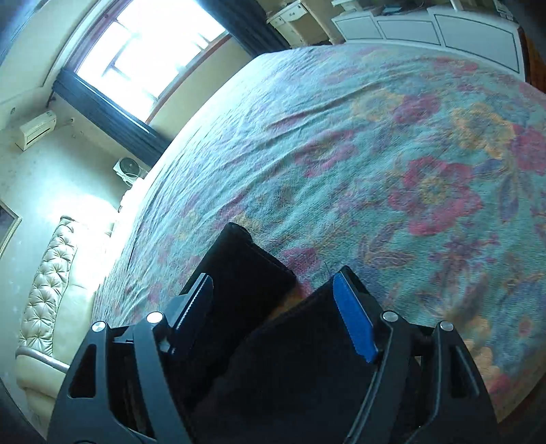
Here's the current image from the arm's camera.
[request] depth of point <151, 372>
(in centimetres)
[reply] 4.3 cm.
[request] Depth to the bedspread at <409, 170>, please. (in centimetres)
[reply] 16.1 cm.
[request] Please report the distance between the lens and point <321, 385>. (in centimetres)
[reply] 11.6 cm.
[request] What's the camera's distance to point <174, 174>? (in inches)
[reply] 26.9 in.
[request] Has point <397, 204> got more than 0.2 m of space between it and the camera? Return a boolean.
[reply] False
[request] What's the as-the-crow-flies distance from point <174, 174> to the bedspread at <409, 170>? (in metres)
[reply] 0.718 m.
